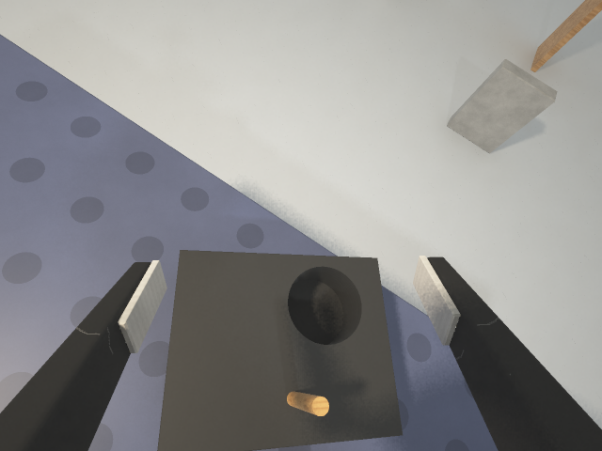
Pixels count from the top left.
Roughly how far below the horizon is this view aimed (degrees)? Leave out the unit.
62

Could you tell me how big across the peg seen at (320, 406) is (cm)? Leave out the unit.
0.8

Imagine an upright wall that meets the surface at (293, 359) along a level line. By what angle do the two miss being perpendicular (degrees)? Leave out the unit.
0

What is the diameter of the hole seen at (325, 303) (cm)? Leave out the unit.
5.5

